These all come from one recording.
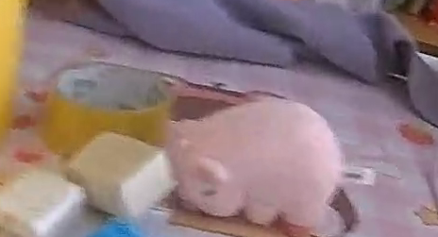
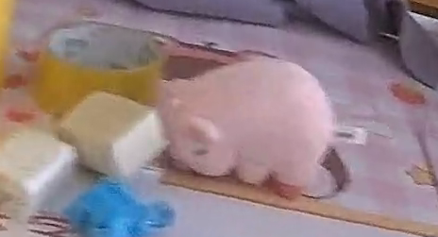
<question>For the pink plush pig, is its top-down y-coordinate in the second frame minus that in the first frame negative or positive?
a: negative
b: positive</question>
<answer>a</answer>
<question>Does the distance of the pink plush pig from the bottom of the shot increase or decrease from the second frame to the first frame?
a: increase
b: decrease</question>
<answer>b</answer>
